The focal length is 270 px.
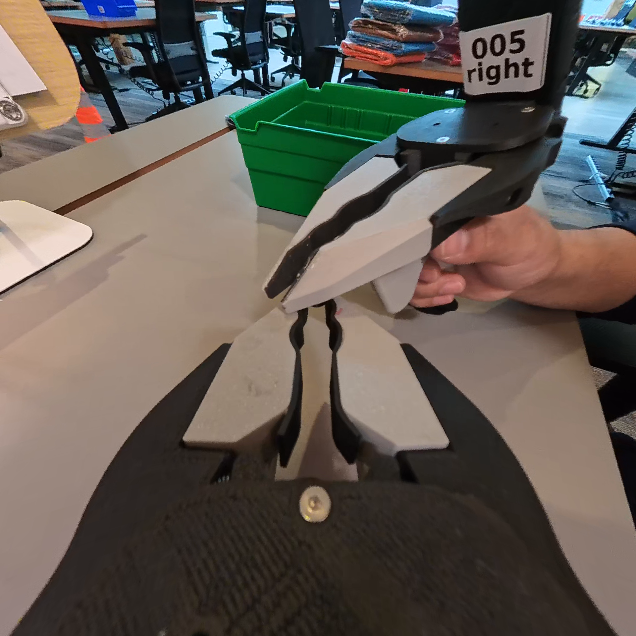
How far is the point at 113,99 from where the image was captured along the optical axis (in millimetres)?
2185

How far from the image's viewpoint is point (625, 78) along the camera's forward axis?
15.053 ft

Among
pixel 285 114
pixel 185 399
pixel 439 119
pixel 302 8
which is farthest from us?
pixel 302 8

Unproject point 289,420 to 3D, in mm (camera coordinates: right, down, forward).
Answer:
(-8, 27, 70)

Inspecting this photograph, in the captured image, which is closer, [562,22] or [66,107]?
[562,22]

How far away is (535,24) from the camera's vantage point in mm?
111

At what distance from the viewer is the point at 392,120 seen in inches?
15.79

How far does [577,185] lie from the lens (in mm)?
2233

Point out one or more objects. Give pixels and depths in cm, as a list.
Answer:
- grey table (155,275): 27.2 cm
- green bin (309,148): 27.8 cm

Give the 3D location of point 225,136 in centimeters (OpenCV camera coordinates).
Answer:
(-18.1, -35.6, 52.4)

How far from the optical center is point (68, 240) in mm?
294

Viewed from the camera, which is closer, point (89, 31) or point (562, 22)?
point (562, 22)

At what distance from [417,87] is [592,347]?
170.0 cm

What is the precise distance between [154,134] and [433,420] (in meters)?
0.681

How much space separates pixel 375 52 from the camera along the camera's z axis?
4.183ft

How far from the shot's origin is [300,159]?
0.956 ft

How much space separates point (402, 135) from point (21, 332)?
0.323m

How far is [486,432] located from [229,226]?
337mm
